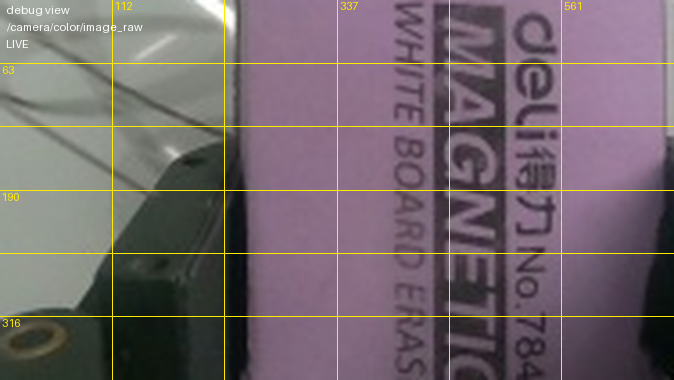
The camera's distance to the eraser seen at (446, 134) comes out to eight centimetres.
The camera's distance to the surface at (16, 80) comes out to fourteen centimetres.
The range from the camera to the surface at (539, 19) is eight centimetres.
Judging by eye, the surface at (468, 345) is eight centimetres from the camera.
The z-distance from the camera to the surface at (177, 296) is seven centimetres.
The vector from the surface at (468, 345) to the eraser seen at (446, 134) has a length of two centimetres.
